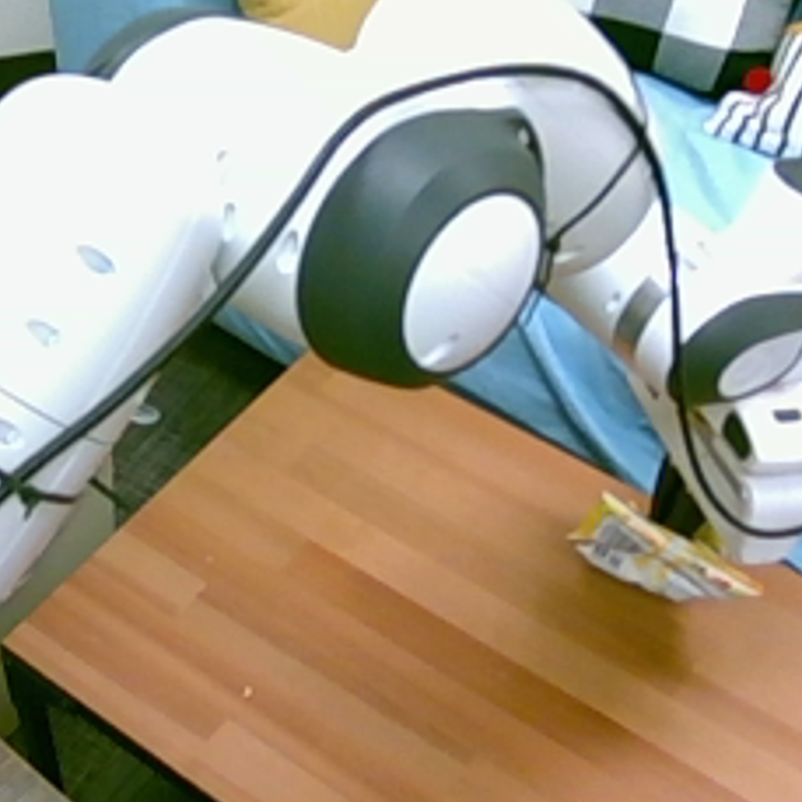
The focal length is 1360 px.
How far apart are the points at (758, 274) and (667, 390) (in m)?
0.085
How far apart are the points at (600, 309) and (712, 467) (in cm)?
18.5
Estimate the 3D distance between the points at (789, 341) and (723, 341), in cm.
5.1
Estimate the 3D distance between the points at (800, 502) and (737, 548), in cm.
5.2
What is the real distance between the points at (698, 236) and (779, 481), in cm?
18.0
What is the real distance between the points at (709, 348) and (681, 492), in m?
0.247
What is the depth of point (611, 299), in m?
0.833
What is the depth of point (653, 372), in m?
0.822
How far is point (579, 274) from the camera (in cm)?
65.1
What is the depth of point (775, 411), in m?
0.889
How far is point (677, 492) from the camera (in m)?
1.017
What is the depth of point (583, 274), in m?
0.652
